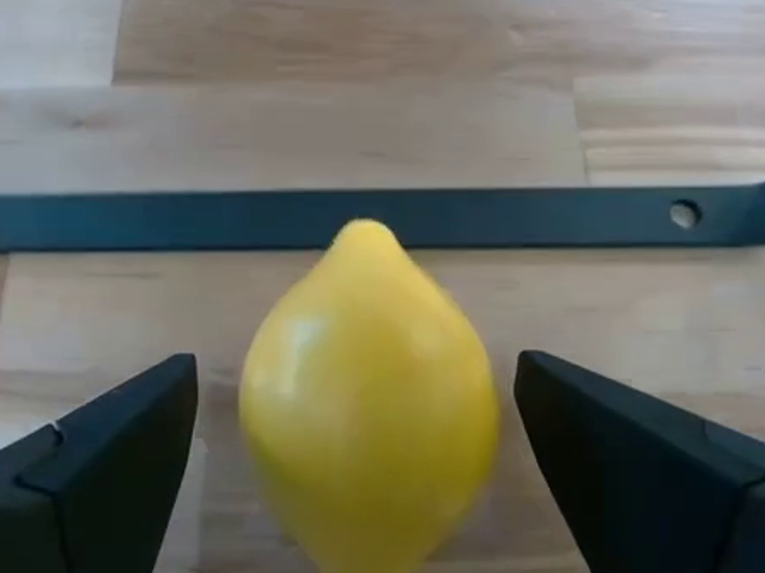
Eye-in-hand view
pixel of the yellow lemon-shaped fruit: (x=367, y=394)
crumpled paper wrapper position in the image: Crumpled paper wrapper not found.
